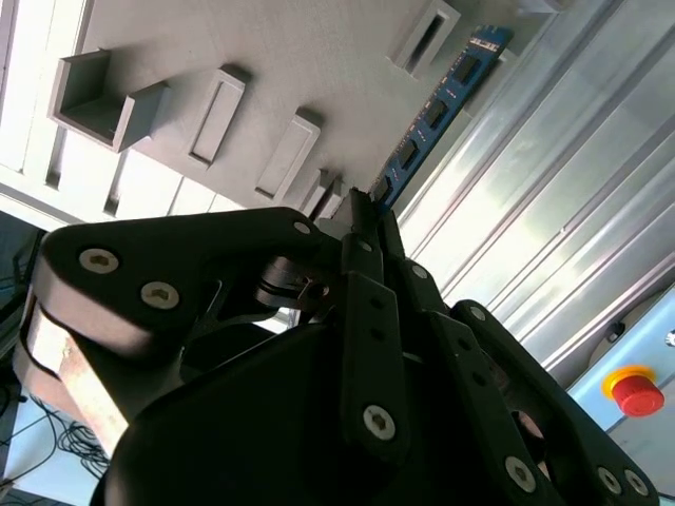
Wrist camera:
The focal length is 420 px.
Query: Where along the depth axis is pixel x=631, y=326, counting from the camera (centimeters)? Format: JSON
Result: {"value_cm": 28.9}
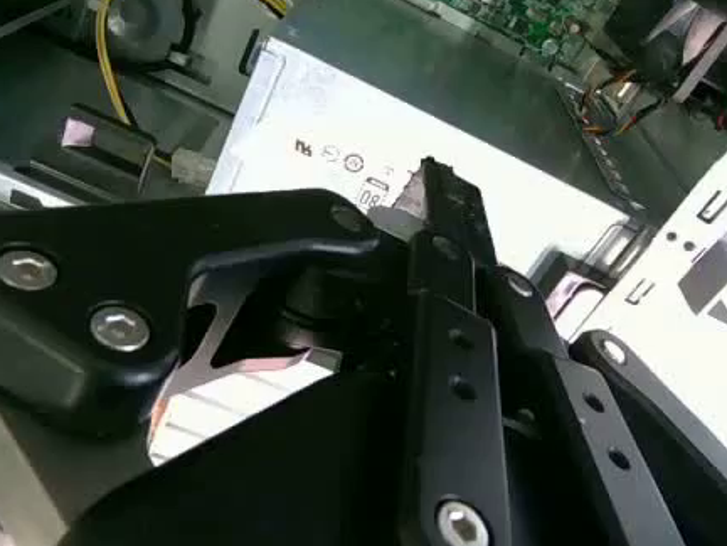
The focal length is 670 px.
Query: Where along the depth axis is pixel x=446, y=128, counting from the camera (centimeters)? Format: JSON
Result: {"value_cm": 21.1}
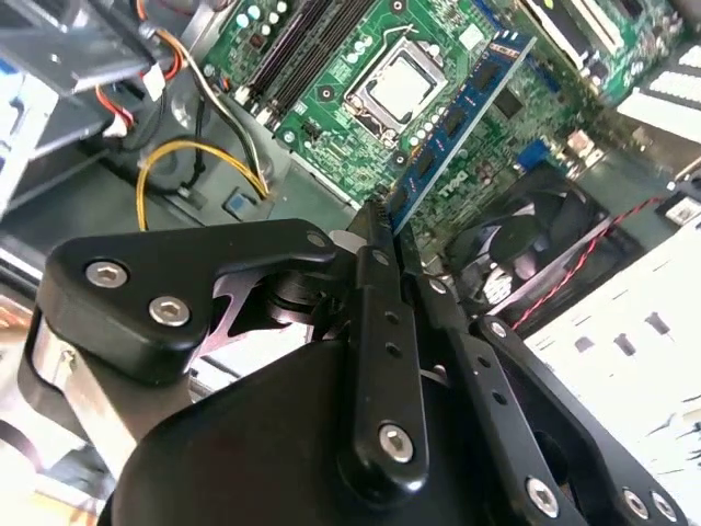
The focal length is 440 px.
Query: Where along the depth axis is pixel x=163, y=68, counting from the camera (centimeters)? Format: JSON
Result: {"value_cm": 27.8}
